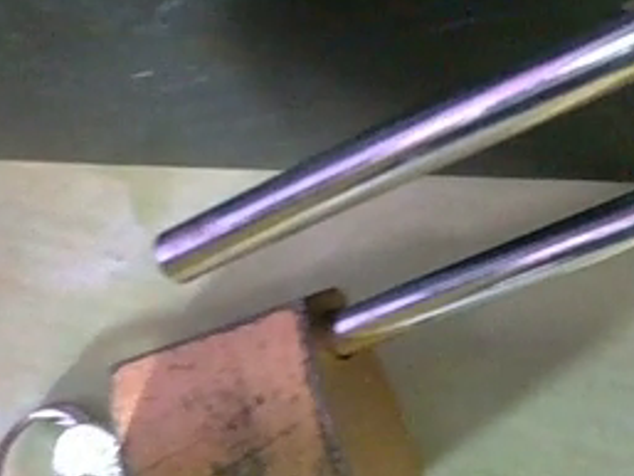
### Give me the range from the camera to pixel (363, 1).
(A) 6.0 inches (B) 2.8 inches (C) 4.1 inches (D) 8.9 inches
B

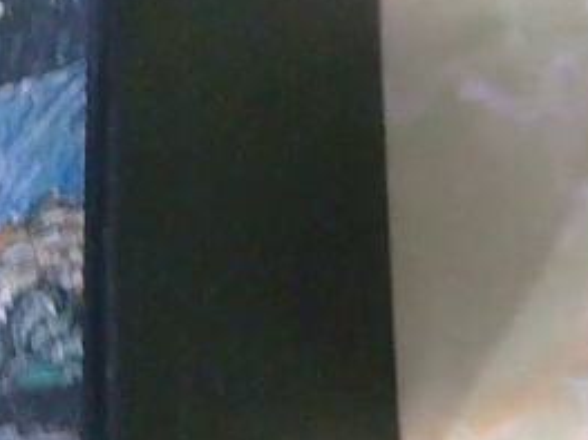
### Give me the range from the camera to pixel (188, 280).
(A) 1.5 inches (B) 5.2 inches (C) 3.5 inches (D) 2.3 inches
B

